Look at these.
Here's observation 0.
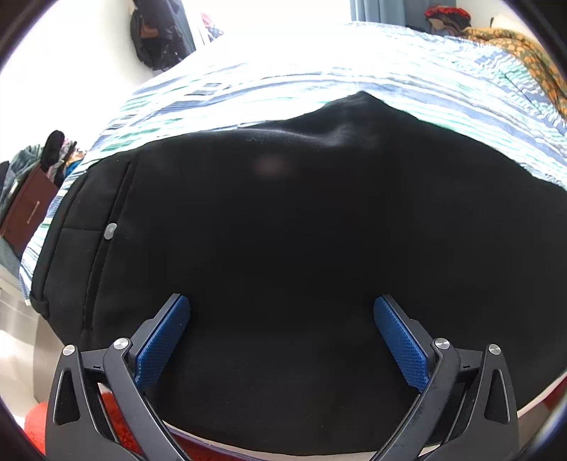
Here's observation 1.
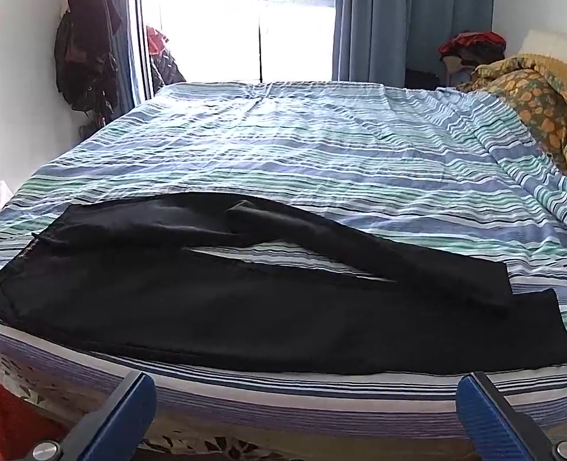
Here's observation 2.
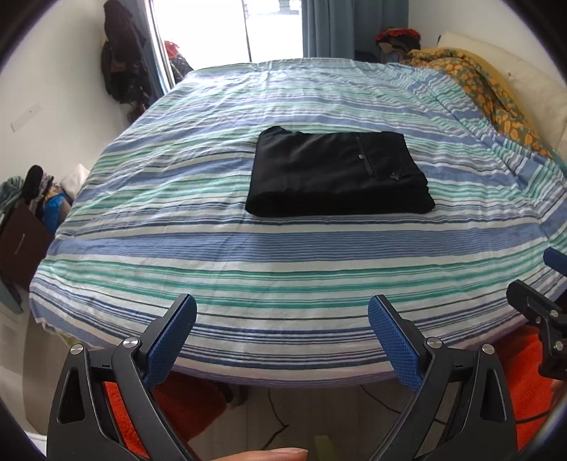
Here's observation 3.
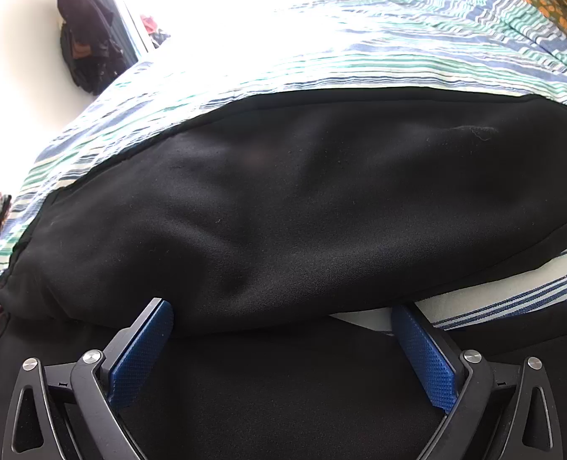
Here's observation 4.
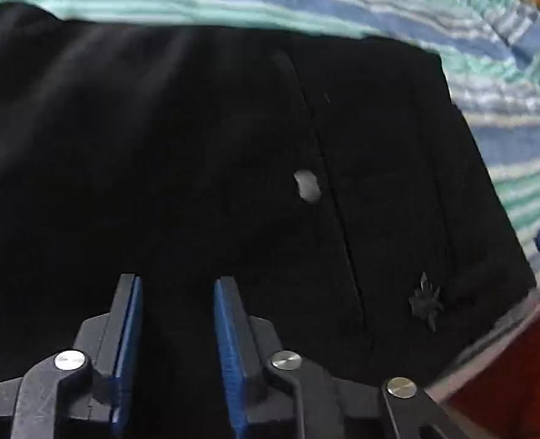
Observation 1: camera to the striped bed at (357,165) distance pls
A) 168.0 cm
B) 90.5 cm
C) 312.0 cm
B) 90.5 cm

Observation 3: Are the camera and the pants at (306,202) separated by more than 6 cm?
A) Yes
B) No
A) Yes

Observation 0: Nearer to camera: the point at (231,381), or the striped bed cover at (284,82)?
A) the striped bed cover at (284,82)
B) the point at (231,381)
B) the point at (231,381)

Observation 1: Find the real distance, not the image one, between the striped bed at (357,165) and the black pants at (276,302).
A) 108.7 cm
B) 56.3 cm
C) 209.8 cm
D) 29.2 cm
B) 56.3 cm

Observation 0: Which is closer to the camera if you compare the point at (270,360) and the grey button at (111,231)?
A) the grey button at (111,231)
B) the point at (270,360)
B) the point at (270,360)

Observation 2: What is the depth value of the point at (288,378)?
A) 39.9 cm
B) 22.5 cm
B) 22.5 cm

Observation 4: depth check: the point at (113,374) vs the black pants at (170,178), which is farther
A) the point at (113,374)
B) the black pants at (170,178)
B) the black pants at (170,178)

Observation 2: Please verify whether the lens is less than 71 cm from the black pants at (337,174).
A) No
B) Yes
B) Yes

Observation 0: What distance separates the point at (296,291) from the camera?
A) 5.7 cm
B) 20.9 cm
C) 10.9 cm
C) 10.9 cm

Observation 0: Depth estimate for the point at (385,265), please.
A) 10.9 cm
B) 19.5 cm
A) 10.9 cm

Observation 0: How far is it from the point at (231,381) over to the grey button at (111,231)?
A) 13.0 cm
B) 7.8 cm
A) 13.0 cm

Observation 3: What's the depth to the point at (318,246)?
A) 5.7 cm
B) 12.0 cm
B) 12.0 cm

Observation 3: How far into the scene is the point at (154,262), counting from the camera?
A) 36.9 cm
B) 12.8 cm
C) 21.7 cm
B) 12.8 cm

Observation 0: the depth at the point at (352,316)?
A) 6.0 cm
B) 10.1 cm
B) 10.1 cm

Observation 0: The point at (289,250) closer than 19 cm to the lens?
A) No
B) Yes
B) Yes

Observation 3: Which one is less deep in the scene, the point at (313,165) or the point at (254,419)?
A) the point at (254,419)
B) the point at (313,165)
A) the point at (254,419)

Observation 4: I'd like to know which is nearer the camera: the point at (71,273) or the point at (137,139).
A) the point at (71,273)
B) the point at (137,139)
A) the point at (71,273)

